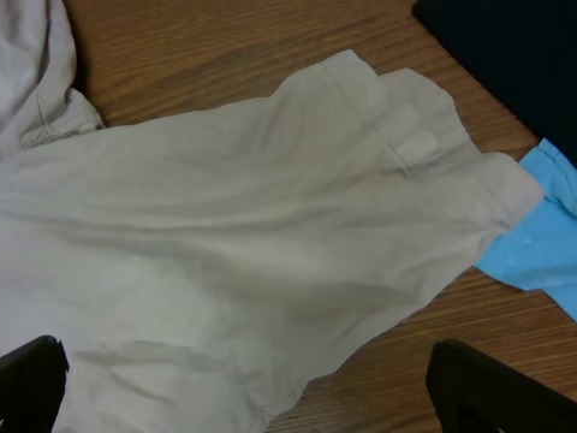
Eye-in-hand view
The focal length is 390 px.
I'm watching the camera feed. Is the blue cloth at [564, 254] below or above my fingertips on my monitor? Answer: above
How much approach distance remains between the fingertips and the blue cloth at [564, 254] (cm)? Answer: 15.0
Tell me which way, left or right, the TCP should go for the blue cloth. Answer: right
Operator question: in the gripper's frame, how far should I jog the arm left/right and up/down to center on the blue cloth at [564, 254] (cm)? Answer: 20.8 right / 5.8 down
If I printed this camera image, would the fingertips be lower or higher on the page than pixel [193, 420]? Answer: higher
